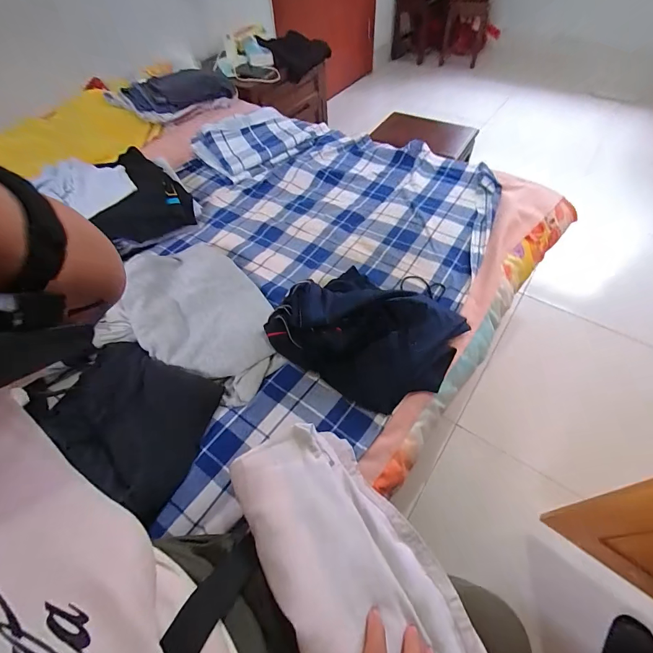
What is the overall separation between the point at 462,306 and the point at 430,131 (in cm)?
92.8

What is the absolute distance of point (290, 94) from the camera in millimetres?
1461

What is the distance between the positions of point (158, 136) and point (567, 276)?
203.6 cm

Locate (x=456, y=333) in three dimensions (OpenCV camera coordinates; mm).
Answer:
(230, 13, 613)

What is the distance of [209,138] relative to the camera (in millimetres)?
1051

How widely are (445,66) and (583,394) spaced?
6.988 feet

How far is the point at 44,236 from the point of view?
176 millimetres

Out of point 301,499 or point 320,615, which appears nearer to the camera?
point 320,615

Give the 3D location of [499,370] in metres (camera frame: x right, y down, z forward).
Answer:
(0.630, 0.162, 1.270)

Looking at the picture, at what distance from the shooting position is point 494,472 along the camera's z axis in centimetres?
93.9

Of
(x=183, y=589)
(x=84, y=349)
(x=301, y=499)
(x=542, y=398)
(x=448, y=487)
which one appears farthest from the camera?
(x=542, y=398)

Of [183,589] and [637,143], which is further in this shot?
[637,143]

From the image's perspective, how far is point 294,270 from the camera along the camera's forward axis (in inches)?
30.46

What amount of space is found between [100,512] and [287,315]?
40.1 cm

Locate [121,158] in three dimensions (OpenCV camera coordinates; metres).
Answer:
(-0.505, -0.413, 0.857)

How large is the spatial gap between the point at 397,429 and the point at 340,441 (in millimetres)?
104

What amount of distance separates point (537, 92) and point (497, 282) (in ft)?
6.15

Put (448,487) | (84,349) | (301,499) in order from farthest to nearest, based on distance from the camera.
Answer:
(448,487)
(84,349)
(301,499)

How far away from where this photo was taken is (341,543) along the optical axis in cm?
36.9

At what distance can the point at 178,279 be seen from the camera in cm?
71.0

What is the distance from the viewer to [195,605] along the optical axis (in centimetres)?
29.8

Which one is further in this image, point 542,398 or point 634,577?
point 542,398

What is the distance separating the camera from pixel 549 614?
29.15 inches
